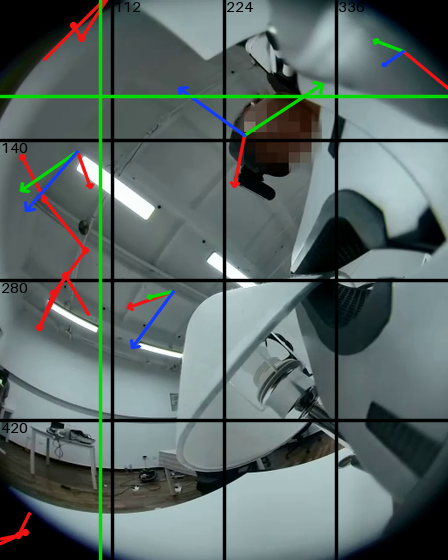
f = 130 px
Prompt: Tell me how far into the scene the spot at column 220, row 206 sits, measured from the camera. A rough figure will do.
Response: 2.3 m

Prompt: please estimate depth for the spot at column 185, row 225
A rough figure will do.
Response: 2.3 m

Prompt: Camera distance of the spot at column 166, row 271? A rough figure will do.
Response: 2.6 m

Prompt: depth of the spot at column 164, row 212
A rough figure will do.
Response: 2.0 m

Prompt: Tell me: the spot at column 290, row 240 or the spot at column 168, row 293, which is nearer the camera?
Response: The spot at column 168, row 293

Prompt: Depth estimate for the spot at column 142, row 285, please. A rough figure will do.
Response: 2.4 m

